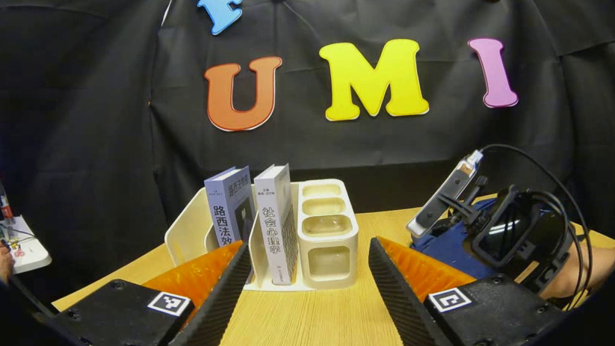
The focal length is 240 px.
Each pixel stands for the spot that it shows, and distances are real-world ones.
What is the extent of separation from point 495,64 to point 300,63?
2.297ft

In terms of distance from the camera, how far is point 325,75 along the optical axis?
2.344 ft

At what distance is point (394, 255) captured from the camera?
0.408ft

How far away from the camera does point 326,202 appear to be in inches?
18.50

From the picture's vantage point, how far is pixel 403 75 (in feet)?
2.17

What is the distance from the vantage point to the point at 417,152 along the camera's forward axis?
701mm

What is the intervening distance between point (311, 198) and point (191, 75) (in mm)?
729

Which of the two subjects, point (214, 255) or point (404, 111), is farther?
point (404, 111)

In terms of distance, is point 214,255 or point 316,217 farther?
point 316,217

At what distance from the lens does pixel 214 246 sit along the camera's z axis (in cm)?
38.7

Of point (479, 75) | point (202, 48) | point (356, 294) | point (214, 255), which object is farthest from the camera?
point (202, 48)

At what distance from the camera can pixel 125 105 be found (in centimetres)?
68.8

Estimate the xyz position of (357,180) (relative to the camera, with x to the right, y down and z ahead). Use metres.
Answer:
(0.161, 0.030, 0.751)

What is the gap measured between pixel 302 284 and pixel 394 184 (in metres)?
0.49

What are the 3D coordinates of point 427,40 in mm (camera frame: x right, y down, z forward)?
(412, -493, 607)

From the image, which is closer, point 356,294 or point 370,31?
point 356,294

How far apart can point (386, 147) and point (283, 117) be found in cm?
35.5

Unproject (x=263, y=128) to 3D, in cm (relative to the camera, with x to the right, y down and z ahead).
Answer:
(-15.0, -16.7, 77.8)

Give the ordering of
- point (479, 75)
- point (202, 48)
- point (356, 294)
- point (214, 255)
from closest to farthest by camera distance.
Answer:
point (214, 255) < point (356, 294) < point (479, 75) < point (202, 48)

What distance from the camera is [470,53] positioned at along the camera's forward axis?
1.858 ft

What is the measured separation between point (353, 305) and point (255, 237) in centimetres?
21.2

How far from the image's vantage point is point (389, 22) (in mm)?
625

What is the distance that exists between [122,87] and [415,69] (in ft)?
3.59
